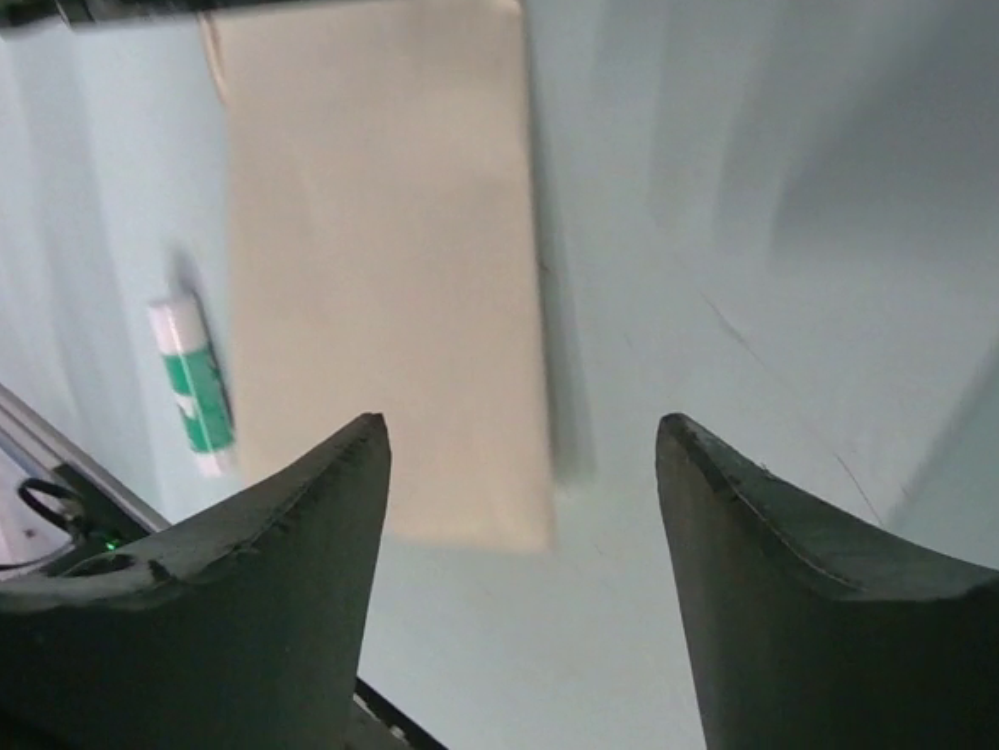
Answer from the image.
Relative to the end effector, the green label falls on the left.
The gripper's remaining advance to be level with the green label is 10.7 centimetres.
